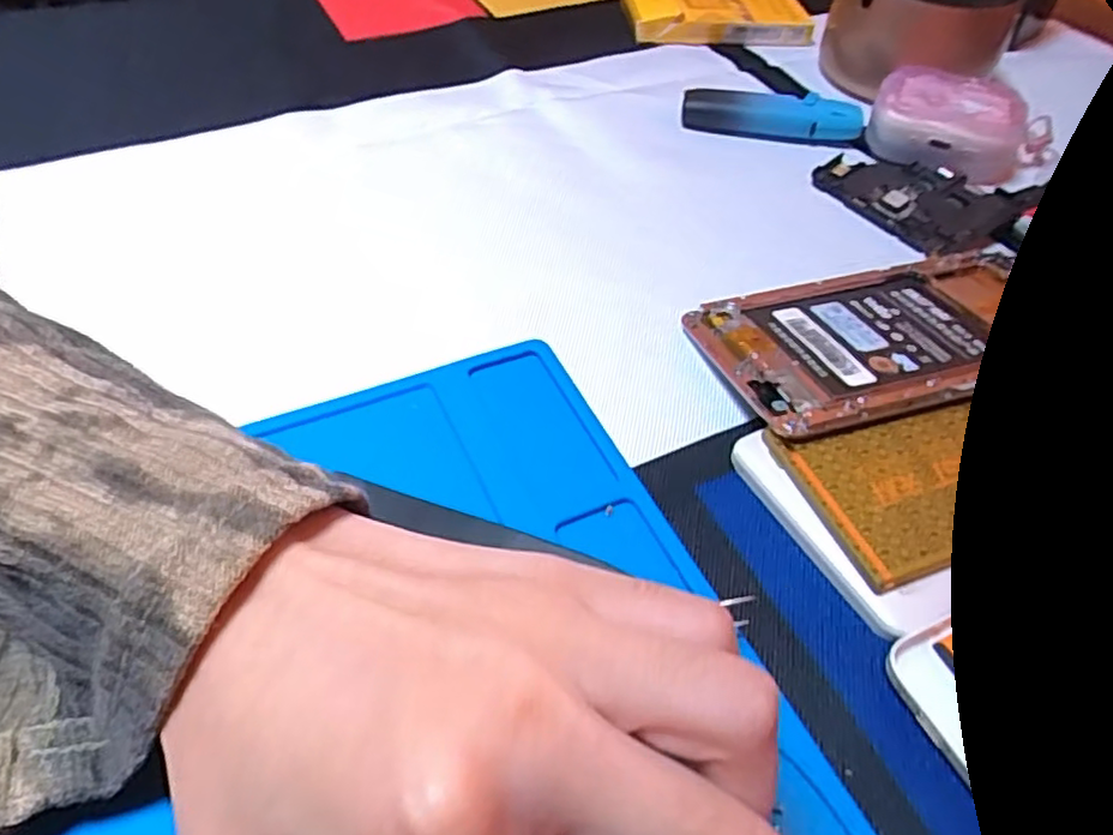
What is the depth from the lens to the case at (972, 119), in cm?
33.7
